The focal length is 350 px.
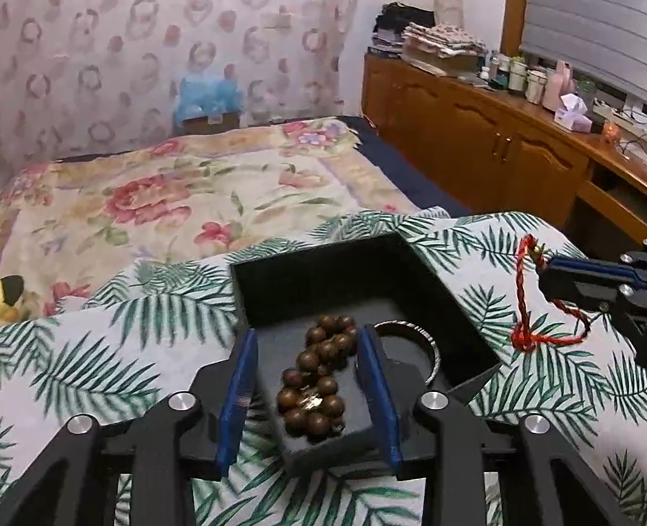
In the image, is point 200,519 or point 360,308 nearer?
point 200,519

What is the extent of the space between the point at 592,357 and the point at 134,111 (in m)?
2.064

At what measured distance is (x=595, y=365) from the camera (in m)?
0.234

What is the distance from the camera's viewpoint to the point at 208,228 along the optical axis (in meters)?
0.815

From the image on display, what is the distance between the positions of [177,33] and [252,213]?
4.404ft

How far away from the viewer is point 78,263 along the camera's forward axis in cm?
67.4

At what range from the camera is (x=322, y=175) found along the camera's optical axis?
105.8cm

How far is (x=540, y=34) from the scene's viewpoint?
124.5 cm

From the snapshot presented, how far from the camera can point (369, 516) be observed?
0.519 ft

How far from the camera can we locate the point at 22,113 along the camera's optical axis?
4.063 feet

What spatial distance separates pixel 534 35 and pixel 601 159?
37.14 inches

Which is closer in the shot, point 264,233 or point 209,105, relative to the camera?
point 264,233

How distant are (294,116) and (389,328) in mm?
1957

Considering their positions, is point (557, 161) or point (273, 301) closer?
point (273, 301)

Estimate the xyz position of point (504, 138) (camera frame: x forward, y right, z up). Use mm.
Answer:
(1230, 751, 501)

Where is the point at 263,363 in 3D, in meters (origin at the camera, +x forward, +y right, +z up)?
(0.228, -0.040, -0.068)

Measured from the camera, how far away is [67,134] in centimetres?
145.3

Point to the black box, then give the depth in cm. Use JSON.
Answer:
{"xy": [399, 253], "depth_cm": 25.7}
